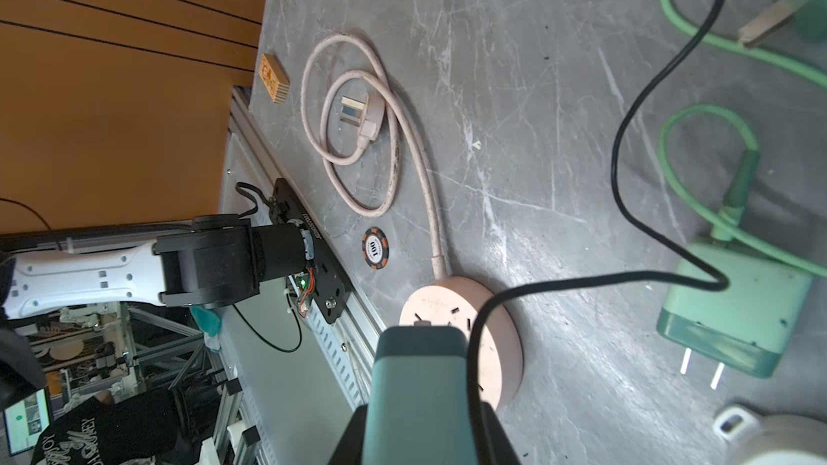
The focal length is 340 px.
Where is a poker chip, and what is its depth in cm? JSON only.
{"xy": [374, 238], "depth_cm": 34.1}
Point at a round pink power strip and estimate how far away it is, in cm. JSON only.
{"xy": [447, 303], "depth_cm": 24.5}
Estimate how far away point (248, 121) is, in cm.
53.6
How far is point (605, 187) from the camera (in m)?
0.191
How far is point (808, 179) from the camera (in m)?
0.139
